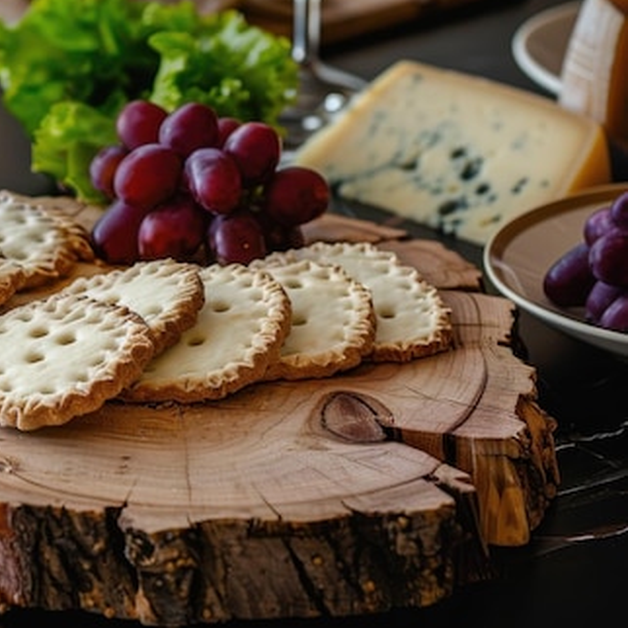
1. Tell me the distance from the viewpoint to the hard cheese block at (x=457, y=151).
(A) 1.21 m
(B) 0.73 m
(A)
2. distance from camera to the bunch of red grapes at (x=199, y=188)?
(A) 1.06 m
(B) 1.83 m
(A)
